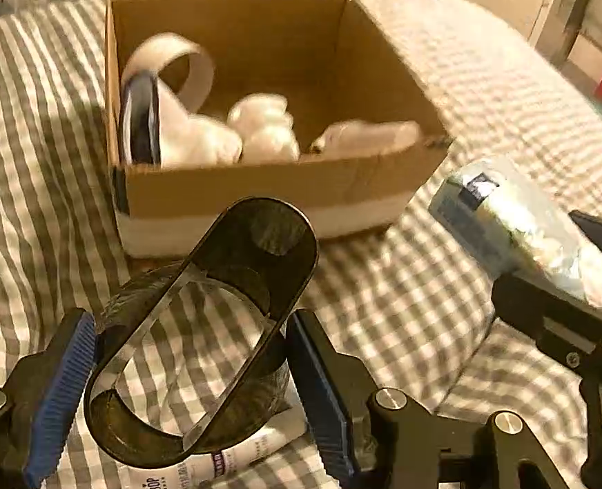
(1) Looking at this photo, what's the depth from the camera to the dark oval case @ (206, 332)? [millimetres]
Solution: 272 mm.
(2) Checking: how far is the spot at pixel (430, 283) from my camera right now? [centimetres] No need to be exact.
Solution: It's about 35 cm away.
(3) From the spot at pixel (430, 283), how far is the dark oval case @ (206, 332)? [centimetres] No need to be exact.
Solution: Looks like 19 cm.
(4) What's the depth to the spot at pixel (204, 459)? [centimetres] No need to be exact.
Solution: Maybe 22 cm.
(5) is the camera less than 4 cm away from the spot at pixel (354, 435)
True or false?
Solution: false
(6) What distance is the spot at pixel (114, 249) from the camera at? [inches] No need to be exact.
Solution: It's about 11 in away.
